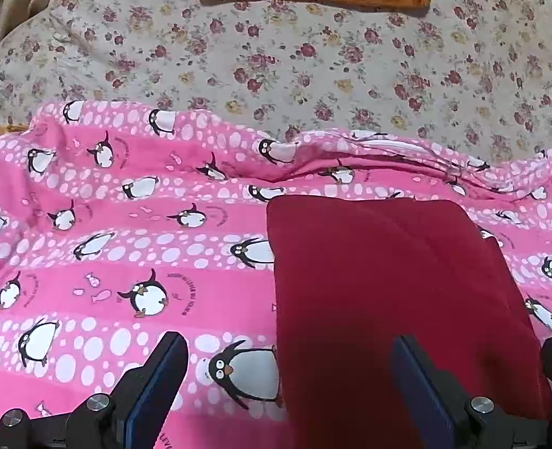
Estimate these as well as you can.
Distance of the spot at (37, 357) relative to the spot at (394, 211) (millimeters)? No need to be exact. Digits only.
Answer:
331
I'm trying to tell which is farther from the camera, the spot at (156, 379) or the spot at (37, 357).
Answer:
spot at (37, 357)
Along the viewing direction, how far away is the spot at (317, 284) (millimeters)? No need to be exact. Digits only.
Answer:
204
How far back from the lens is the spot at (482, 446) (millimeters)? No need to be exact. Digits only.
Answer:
49
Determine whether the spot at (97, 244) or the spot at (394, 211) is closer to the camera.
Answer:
spot at (394, 211)
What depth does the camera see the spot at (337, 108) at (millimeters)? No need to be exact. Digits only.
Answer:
478
